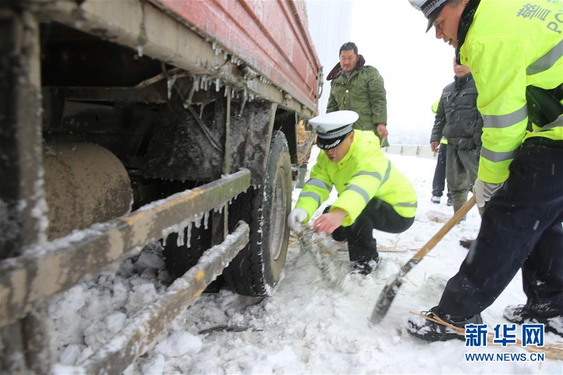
closer to viewer the truck tire at pixel x=263, y=226 vs the black trousers at pixel x=366, y=228 ... truck tire
closer to camera (the snow shovel vs the spot at pixel x=87, y=116) ... spot at pixel x=87, y=116
the spot at pixel x=215, y=307 distance from lens (feet) ... 6.6
the black boot at pixel x=437, y=328 camera distance (feet) ... 5.9
the white police cap at pixel x=333, y=128 camera depth (feet) ... 7.1
